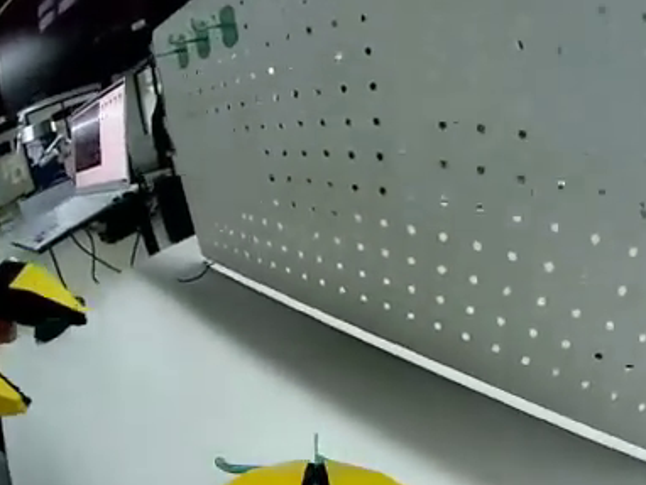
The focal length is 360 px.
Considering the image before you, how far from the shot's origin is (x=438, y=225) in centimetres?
24.0

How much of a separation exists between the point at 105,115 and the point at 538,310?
2.836ft

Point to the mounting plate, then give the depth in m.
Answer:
[508,166], 0.189 m

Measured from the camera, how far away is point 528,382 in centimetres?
22.4

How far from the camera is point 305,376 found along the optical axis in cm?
30.6

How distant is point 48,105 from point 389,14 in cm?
680.9

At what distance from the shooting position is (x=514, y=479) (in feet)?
0.59

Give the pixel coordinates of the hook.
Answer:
(246, 468)

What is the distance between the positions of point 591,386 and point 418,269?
161mm

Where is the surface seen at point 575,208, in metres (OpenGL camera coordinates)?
(0.144, 0.025, -0.167)

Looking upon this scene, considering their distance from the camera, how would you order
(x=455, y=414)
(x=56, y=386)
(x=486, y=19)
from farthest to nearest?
(x=56, y=386), (x=455, y=414), (x=486, y=19)

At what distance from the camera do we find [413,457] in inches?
8.48

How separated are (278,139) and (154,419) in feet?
0.92

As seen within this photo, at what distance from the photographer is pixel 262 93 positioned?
0.31 m

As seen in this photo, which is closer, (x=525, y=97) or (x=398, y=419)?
(x=525, y=97)

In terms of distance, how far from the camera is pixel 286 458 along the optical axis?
0.23m

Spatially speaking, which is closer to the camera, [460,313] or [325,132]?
[460,313]

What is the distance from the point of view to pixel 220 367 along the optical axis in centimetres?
32.7

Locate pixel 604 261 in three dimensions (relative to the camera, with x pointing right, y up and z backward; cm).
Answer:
(16.4, -0.4, -16.2)
